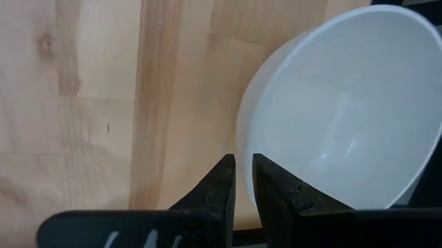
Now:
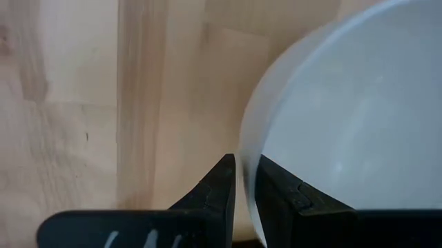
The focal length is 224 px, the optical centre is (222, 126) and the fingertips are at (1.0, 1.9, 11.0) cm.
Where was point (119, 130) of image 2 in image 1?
[136, 123]
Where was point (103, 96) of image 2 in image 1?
[124, 92]
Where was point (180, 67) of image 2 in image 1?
[189, 71]
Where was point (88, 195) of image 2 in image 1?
[105, 182]
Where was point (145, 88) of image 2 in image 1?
[159, 87]
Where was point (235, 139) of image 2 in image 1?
[233, 136]
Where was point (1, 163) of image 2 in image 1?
[35, 149]
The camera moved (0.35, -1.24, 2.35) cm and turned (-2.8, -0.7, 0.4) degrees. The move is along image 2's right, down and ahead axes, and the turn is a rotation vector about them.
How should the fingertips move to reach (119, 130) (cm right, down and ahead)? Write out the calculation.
In image 1: (136, 123)
Lens distortion: small
Corrected for the turn = (136, 123) rotated by (2.8, 0.7, -0.4) degrees = (139, 113)
Shift in x = 139 - 119 = 20 px
Pixels from centre = 139 - 222 = -83 px
Depth = (focal length * move right - pixels from centre * move ahead) / shift = (224 * 0.35 - (-83) * 2.35) / 20 = (78.4 - (-195.05)) / 20 = 273.45 / 20 = 13.7 cm
Right of the camera = (x - centre x) * depth / focal length = (119 - 222) * 13.7 / 224 = -6.3 cm
Down from the camera = (y - centre y) * depth / focal length = (130 - 126) * 13.7 / 224 = 0.2 cm
Offset = (right, down, depth) - fingertips = (-6.3, 0.2, 13.7) - (1.0, 1.9, 11.0) = (-7.3, -1.7, 2.7) cm
Between the fingers? no
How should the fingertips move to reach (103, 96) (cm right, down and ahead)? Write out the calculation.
In image 1: (124, 92)
Lens distortion: small
Corrected for the turn = (124, 92) rotated by (2.8, 0.7, -0.4) degrees = (126, 82)
Shift in x = 126 - 103 = 23 px
Pixels from centre = 126 - 222 = -96 px
Depth = (focal length * move right - pixels from centre * move ahead) / shift = (224 * 0.35 - (-96) * 2.35) / 23 = (78.4 - (-225.6)) / 23 = 304 / 23 = 13.2 cm
Right of the camera = (x - centre x) * depth / focal length = (103 - 222) * 13.2 / 224 = -7.0 cm
Down from the camera = (y - centre y) * depth / focal length = (96 - 126) * 13.2 / 224 = -1.8 cm
Offset = (right, down, depth) - fingertips = (-7.0, -1.8, 13.2) - (1.0, 1.9, 11.0) = (-8.0, -3.7, 2.2) cm
Between the fingers? no
